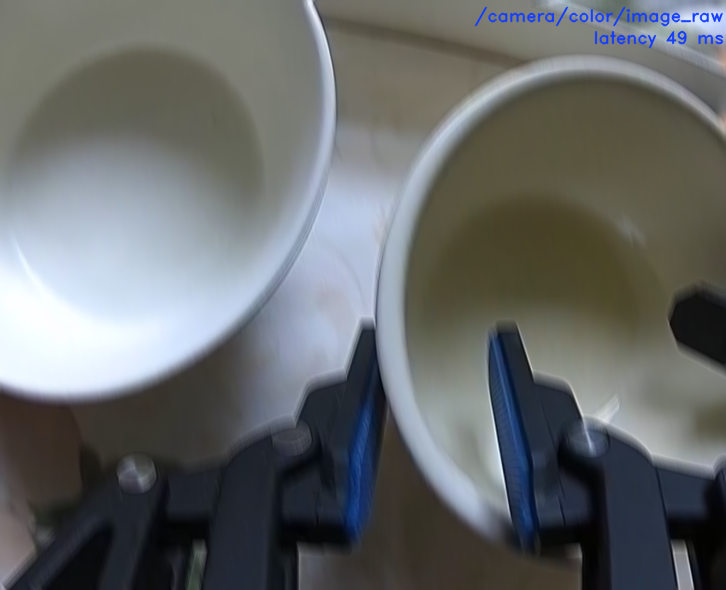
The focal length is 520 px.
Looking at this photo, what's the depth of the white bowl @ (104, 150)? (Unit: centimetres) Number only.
13.7

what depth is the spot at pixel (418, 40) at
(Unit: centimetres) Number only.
15.4

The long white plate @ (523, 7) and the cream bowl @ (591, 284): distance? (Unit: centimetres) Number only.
9.0

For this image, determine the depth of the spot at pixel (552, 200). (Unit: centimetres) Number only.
14.1

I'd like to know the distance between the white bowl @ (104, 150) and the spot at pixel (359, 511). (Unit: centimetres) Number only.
12.4

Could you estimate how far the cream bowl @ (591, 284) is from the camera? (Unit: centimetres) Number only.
14.7

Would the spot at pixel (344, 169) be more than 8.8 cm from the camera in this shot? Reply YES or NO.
YES.

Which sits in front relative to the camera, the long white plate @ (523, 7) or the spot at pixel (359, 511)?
spot at pixel (359, 511)

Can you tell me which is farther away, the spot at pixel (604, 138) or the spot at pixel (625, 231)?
spot at pixel (625, 231)

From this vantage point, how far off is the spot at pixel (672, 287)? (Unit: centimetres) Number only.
13.9

